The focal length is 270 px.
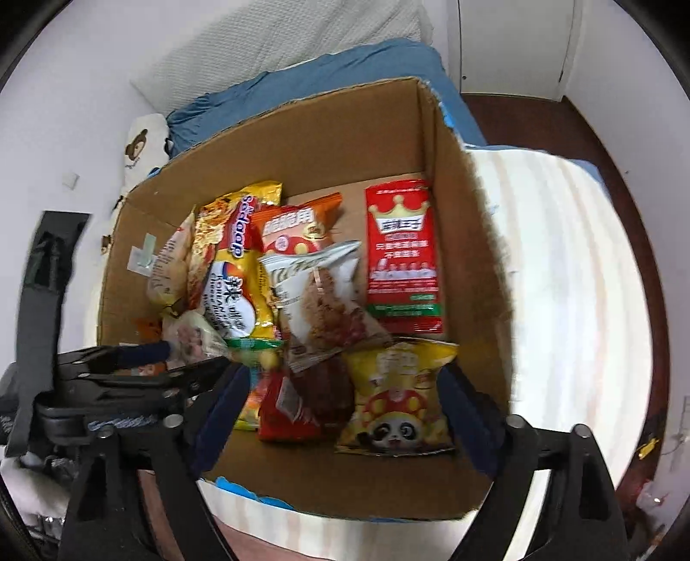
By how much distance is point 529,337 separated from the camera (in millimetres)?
170

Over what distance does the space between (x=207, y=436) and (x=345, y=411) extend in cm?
13.9

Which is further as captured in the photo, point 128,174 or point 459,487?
point 128,174

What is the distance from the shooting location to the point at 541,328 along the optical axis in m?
0.168

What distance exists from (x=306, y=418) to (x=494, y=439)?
15.9cm

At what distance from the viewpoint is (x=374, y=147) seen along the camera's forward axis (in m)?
0.198

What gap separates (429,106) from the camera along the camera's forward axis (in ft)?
0.446

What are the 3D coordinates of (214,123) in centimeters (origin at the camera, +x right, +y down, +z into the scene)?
(-60.1, -79.0, 94.5)

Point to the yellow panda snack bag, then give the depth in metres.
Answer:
(399, 401), 0.164 metres

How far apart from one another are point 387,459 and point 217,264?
216mm

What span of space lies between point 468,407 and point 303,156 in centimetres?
21.7

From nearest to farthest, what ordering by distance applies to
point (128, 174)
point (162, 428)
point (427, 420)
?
point (162, 428), point (427, 420), point (128, 174)

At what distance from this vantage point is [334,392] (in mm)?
196

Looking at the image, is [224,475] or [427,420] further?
[427,420]

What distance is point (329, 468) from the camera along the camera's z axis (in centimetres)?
14.5

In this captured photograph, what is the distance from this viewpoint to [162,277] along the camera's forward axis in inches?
9.00

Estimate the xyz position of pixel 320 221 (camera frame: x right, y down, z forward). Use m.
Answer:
(-0.018, -0.057, 0.205)

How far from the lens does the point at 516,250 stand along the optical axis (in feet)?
0.614
